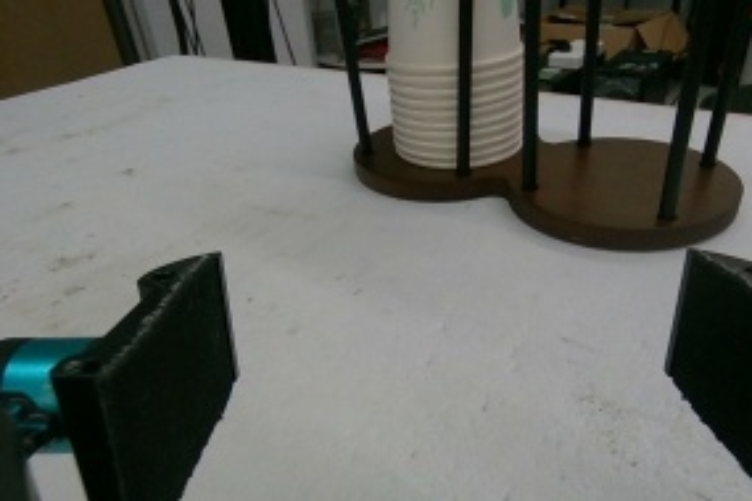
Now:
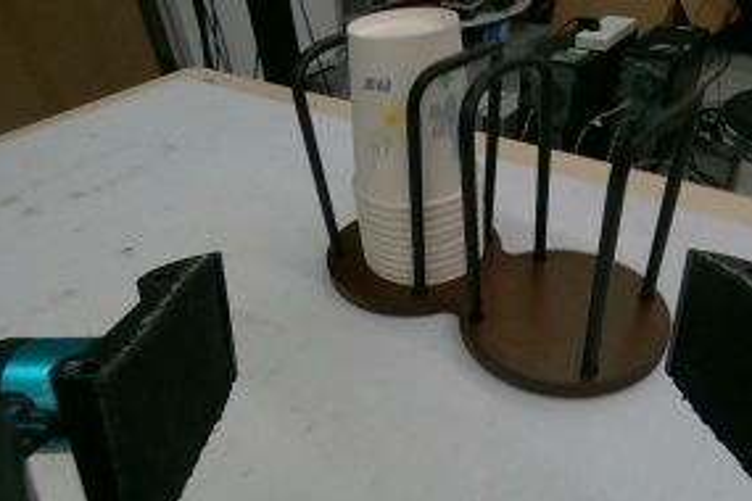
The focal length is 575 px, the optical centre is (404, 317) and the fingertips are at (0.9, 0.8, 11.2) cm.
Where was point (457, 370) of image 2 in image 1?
[516, 236]
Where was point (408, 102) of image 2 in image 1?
out of view
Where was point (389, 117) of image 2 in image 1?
out of view
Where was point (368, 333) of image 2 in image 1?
[408, 216]
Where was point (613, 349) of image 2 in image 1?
[685, 203]
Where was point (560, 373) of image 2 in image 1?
[634, 222]
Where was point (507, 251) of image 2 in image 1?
[549, 142]
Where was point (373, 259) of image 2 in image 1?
[408, 144]
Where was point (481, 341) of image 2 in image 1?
[540, 204]
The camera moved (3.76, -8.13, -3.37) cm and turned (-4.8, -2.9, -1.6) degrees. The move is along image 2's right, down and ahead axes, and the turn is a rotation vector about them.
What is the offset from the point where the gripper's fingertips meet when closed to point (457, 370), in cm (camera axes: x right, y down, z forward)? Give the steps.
Match in image 1: (516, 236)
Lens distortion: small
Without the rotation = (516, 236) rotated by (4.8, 2.9, 1.6) degrees = (552, 189)
Parallax in y = 189 - 370 = -181 px
Pixels from centre = 189 - 317 = -128 px
Depth = (focal length · move down - pixels from centre · move ahead) / parallax = (575 · (-8.13) - (-128) · (-3.37)) / (-181) = (-4674.75 - 431.36) / (-181) = -5106.11 / (-181) = 28.2 cm
Right of the camera = (x - centre x) · depth / focal length = (457 - 404) · 28.2 / 575 = 2.6 cm
Down from the camera = (y - centre y) · depth / focal length = (370 - 317) · 28.2 / 575 = 2.6 cm
Offset = (right, down, depth) - fingertips = (2.6, 2.6, 28.2) - (0.9, 0.8, 11.2) = (1.7, 1.8, 17.0) cm
Would the fingertips close on that exact spot? no
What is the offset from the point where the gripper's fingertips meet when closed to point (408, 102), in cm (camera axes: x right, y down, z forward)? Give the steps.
Match in image 1: out of view, so can't triangulate
Depth by eye ≈ 24.7 cm
Right of the camera = (x - centre x) · depth / focal length = (408 - 404) · 24.7 / 575 = 0.2 cm
Down from the camera = (y - centre y) · depth / focal length = (102 - 317) · 24.7 / 575 = -9.2 cm
Offset = (right, down, depth) - fingertips = (0.2, -9.2, 24.7) - (0.9, 0.8, 11.2) = (-0.7, -10.0, 13.5) cm
Would the fingertips close on that exact spot? no
